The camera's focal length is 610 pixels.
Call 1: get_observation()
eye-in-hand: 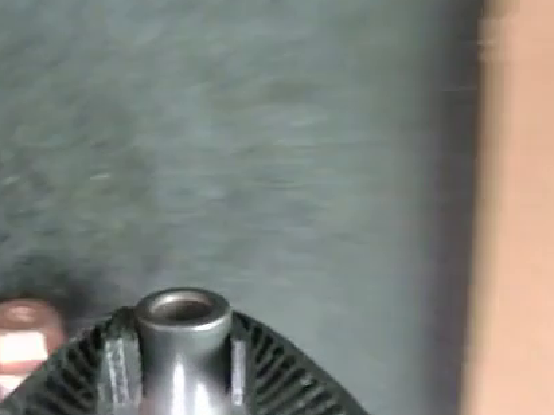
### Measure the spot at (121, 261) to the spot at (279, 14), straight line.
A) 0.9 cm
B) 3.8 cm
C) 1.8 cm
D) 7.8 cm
D) 7.8 cm

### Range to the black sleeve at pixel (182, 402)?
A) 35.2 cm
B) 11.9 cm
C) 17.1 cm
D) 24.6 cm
B) 11.9 cm

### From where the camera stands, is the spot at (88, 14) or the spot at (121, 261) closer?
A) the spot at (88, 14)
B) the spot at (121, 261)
A) the spot at (88, 14)

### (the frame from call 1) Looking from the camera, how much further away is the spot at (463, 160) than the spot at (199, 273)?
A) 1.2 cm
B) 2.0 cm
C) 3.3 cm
C) 3.3 cm

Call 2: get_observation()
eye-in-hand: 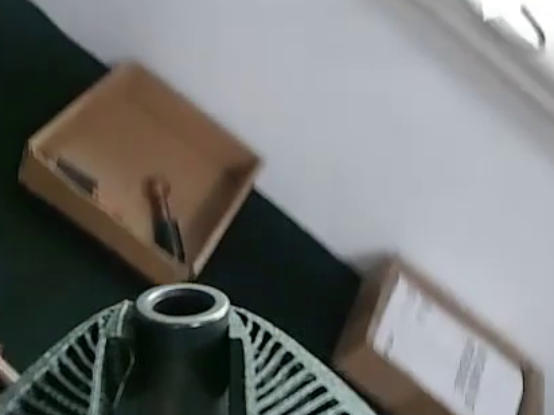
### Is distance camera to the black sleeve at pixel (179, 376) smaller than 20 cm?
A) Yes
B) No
A) Yes

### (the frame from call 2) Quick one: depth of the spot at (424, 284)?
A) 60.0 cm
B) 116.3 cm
A) 60.0 cm

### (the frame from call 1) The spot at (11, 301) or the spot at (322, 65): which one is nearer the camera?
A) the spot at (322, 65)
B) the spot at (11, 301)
B) the spot at (11, 301)

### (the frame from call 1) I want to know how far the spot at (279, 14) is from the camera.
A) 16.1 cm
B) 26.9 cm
A) 16.1 cm

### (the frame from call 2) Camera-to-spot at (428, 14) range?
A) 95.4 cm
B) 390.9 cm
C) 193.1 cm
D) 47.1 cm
D) 47.1 cm

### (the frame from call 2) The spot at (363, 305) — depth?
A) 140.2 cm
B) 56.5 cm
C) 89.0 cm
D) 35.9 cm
B) 56.5 cm

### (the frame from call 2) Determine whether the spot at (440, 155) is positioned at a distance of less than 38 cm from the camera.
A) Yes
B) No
B) No

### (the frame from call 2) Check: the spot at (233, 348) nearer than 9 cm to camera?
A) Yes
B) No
B) No

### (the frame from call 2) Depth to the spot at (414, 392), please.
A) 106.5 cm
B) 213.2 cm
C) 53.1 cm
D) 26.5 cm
C) 53.1 cm

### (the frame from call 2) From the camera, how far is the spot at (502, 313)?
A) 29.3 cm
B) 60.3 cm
B) 60.3 cm

